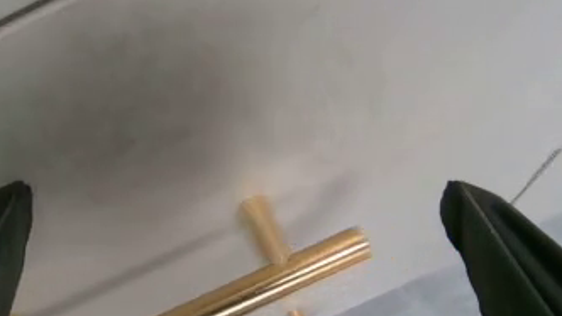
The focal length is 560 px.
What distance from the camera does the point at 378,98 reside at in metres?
0.192

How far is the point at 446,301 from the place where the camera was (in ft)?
2.049

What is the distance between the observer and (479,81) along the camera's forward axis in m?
0.213

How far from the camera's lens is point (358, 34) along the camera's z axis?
15.8 cm

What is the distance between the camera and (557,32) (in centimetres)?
20.8
